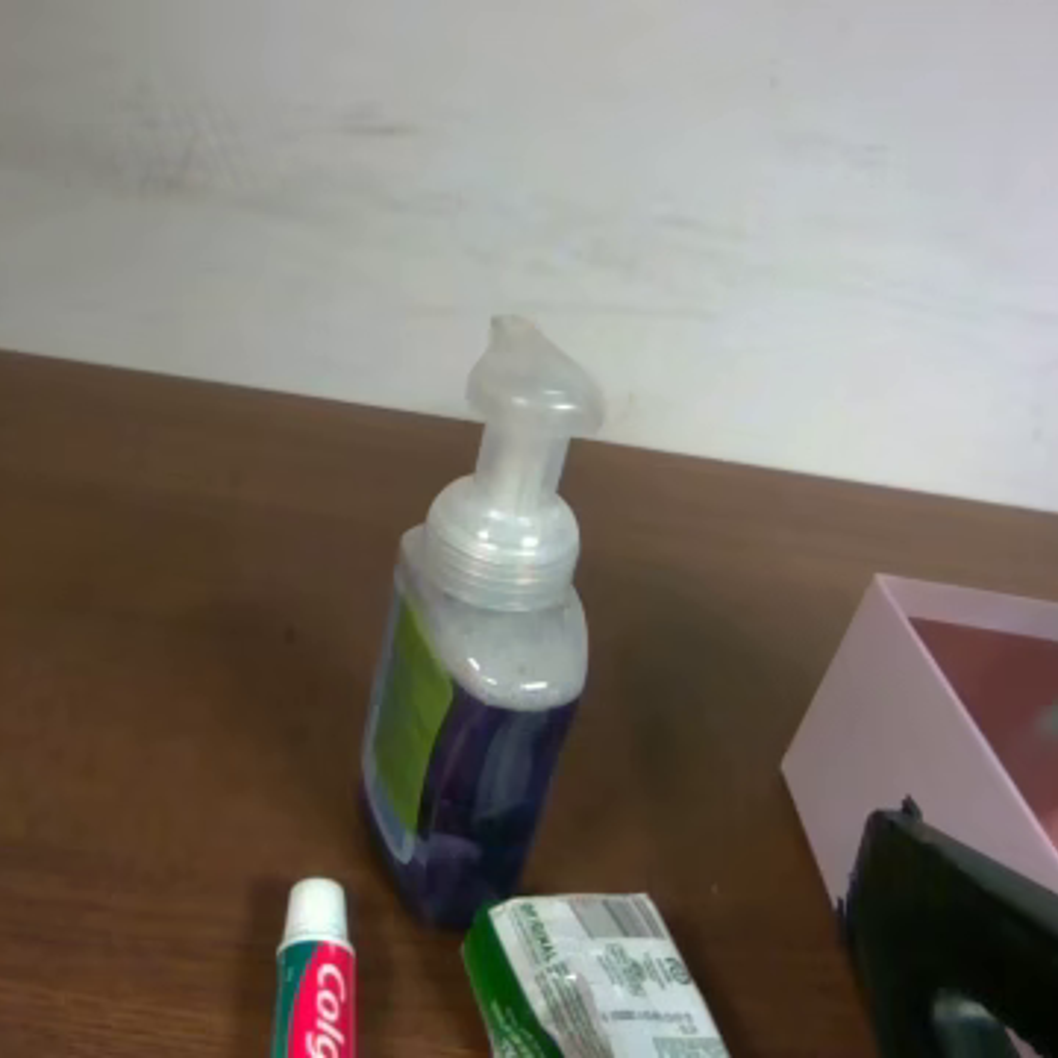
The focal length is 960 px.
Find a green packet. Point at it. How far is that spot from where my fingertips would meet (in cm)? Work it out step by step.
Where the fingertips would meet: pixel (387, 869), depth ≈ 9.5 cm
Green packet: pixel (586, 994), depth ≈ 23.6 cm
Ahead = object depth - fingertip depth = 23.6 - 9.5 = 14.1 cm
Right of the fingertips ≈ 4.8 cm
Down from the fingertips ≈ 8.1 cm
Straight-line distance = √(ahead² + right² + down²) = √(14.1² + 4.8² + 8.1²) = 17.0 cm
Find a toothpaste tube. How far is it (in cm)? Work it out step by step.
Pixel: (312, 953)
Edge pixels: (277, 968), (354, 968)
Size in the image = 354 - 277 = 77 px
Physical size ≈ 2.0 cm
Depth = focal length · physical size / size in the image = 960 · 2.0 / 77 = 24.9 cm
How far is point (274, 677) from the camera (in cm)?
38.1
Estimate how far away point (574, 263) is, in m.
0.58
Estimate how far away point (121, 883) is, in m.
0.29
